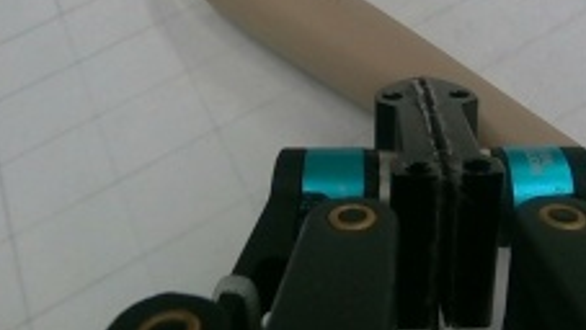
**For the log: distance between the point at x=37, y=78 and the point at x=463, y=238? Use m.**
The estimated distance from the point at x=463, y=238 to the point at x=37, y=78 is 0.119 m.

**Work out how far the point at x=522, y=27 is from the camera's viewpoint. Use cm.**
Measured from the camera, the point at x=522, y=27 is 12.3 cm away.

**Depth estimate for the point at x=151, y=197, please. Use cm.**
The distance from the camera to the point at x=151, y=197 is 12.5 cm.

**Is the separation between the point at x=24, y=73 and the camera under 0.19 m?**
Yes

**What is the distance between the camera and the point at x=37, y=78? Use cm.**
Relative to the camera, the point at x=37, y=78 sits at a depth of 14.8 cm.

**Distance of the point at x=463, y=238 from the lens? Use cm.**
Measured from the camera, the point at x=463, y=238 is 7.1 cm away.

